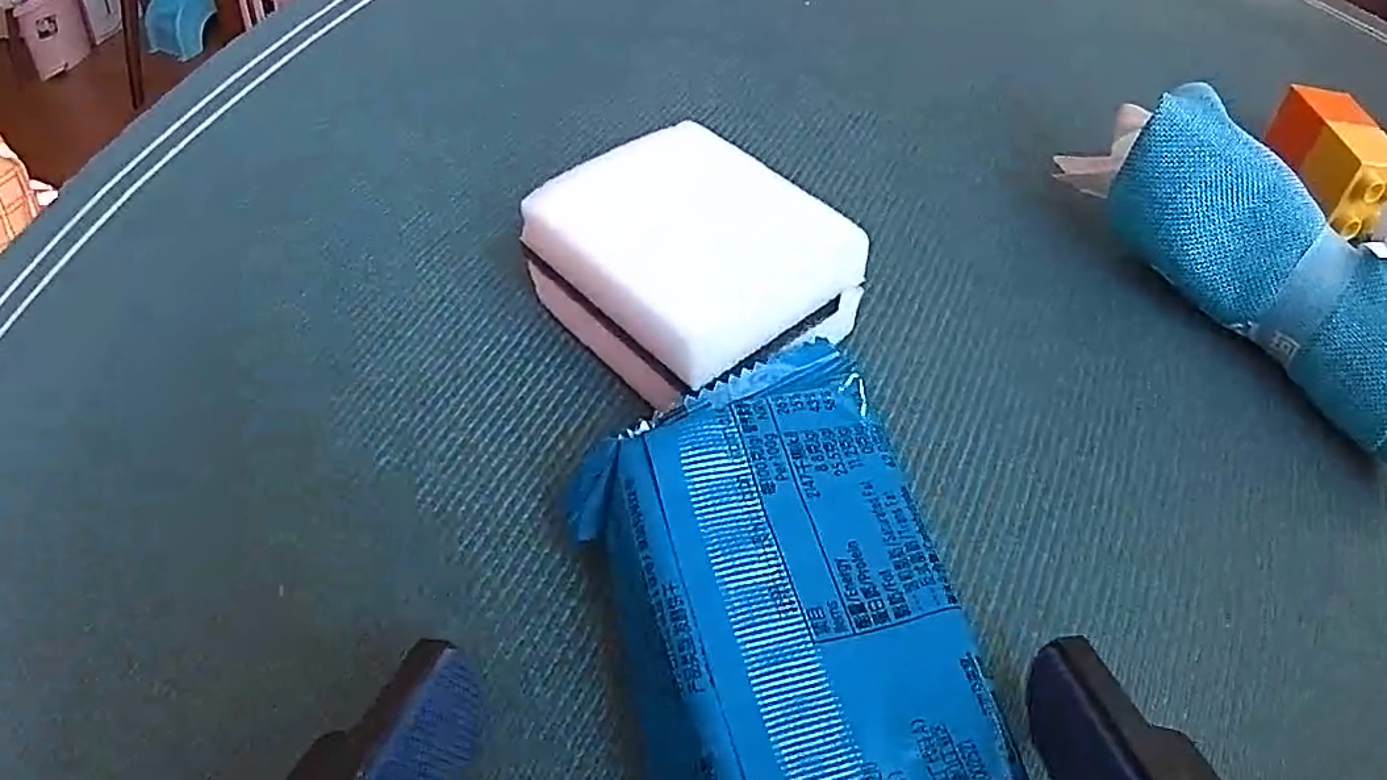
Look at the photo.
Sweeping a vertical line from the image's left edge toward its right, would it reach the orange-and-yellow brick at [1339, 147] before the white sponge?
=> No.
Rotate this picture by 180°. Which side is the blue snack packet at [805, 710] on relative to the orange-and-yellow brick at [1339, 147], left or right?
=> Right.
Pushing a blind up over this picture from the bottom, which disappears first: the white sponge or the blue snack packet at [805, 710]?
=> The blue snack packet.
